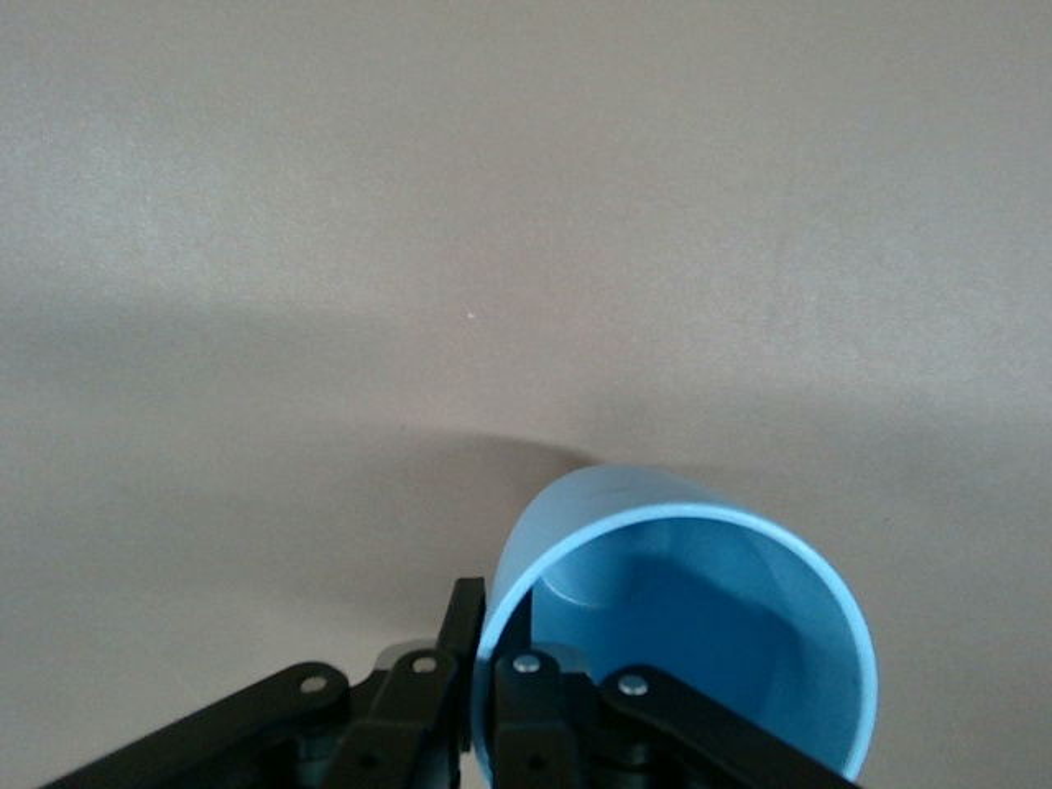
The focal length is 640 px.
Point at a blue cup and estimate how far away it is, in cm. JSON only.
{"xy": [645, 567], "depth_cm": 23.0}
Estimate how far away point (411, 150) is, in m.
0.212
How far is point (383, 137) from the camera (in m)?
0.212
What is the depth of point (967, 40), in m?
0.211
